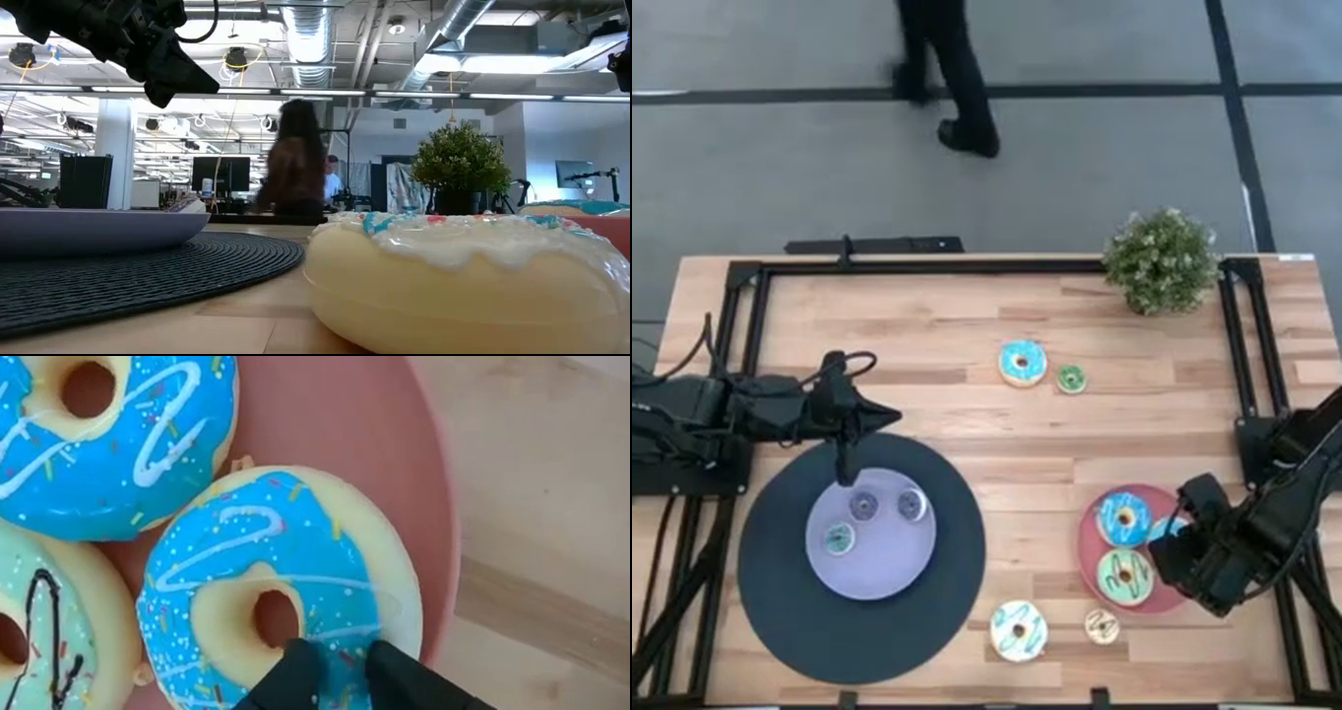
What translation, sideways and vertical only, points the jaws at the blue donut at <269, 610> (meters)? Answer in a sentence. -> You point straight at the blue donut at <269, 610> after moving 0.019 m to the left and 0.003 m up.
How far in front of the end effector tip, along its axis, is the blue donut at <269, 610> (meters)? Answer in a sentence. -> The fingertips would come level with the blue donut at <269, 610> after a forward move of 0.020 m.
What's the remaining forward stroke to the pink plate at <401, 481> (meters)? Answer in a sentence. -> The axial distance from the jaws to the pink plate at <401, 481> is 0.036 m.
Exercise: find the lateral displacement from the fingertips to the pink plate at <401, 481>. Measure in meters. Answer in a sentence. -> The arm's lateral step to align the jaws with the pink plate at <401, 481> is 0.019 m to the right.
